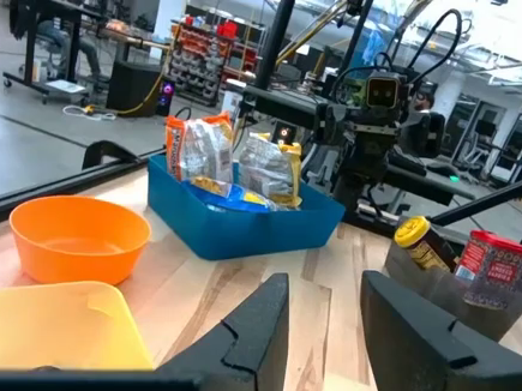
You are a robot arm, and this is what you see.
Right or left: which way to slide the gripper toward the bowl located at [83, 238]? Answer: Left
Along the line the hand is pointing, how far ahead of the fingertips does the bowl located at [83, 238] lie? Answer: 27.8cm
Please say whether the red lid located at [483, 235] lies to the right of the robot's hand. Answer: Yes
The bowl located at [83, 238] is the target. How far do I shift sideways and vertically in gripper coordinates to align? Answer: Left 22.8cm / down 10.1cm
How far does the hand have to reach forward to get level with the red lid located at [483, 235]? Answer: 32.5cm
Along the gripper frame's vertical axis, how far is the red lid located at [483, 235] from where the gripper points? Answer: Down 11.7cm
